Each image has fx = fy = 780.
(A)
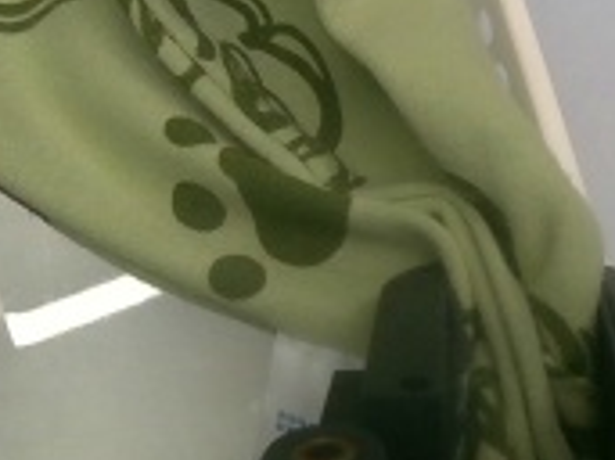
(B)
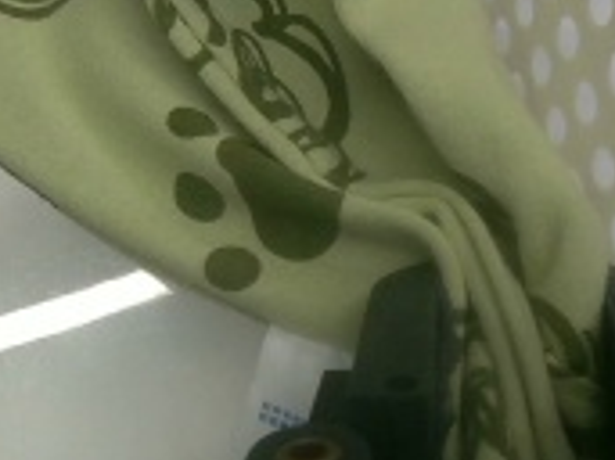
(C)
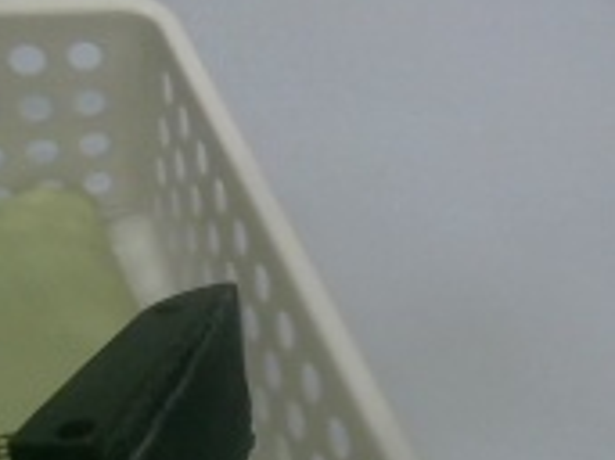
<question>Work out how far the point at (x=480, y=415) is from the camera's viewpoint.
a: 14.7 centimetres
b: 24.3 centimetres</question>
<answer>b: 24.3 centimetres</answer>
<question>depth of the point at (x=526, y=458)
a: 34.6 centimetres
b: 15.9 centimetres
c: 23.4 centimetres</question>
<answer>c: 23.4 centimetres</answer>
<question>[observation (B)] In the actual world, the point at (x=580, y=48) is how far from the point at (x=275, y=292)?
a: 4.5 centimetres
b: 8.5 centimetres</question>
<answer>b: 8.5 centimetres</answer>
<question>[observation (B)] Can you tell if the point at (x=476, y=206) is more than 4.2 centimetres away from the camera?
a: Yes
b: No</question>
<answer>a: Yes</answer>
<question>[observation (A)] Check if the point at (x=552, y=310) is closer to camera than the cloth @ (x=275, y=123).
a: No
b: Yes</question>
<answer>b: Yes</answer>
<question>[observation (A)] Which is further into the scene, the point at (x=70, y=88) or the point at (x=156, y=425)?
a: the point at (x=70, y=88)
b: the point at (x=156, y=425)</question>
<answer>b: the point at (x=156, y=425)</answer>
